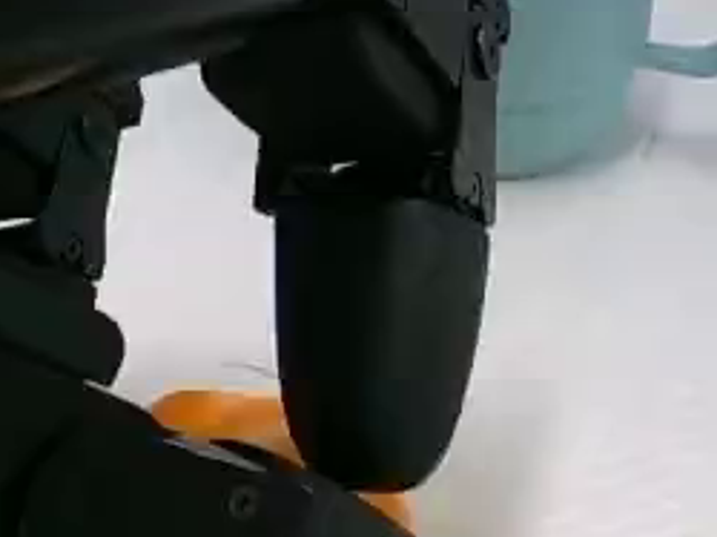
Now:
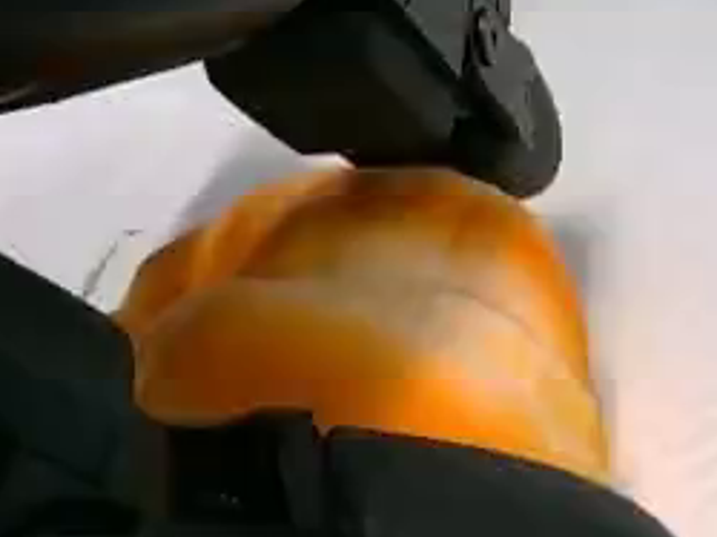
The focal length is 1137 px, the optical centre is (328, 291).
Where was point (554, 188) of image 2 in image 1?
hidden
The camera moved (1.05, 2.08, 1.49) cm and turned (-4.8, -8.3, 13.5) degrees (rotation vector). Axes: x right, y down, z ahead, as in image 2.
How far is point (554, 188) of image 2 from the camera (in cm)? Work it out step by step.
In image 1: hidden, so can't triangulate
Depth by eye ~ 20.1 cm
